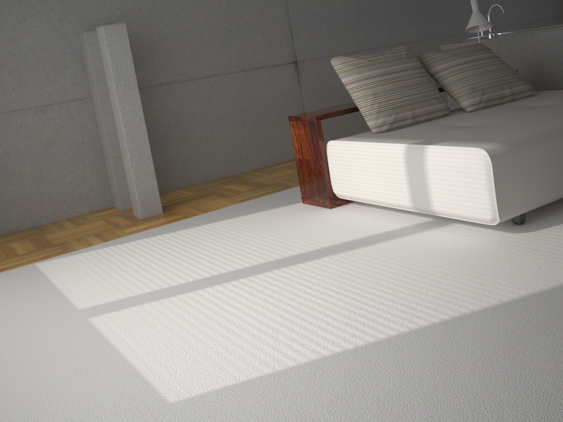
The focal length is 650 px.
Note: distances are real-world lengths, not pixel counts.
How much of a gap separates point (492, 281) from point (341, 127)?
16.1ft

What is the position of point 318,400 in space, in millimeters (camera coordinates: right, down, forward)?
(129, 655, 2358)

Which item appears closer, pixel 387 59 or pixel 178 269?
pixel 178 269

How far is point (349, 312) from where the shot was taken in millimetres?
3044

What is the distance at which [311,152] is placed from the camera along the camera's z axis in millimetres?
4975

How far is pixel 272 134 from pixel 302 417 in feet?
17.5

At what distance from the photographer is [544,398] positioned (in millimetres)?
2117

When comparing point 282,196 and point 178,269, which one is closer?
point 178,269

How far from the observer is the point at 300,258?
3.92 metres

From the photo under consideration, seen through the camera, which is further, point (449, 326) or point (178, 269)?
point (178, 269)

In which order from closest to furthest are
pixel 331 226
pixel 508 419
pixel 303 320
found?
pixel 508 419 < pixel 303 320 < pixel 331 226

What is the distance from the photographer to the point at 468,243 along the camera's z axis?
367 centimetres

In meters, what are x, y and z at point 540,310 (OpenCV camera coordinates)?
(1.06, 0.41, 2.71)

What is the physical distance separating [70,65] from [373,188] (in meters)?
3.37

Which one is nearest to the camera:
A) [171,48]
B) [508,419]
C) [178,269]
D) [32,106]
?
[508,419]

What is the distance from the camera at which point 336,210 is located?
4881 mm

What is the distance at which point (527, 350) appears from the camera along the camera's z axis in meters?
2.42

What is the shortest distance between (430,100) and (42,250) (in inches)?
128

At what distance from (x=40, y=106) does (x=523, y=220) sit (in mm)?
4431

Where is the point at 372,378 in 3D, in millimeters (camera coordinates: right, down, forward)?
(332, 602, 2432)

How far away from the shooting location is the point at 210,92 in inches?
272

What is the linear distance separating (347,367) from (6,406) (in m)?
1.38

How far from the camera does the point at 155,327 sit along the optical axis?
3282mm
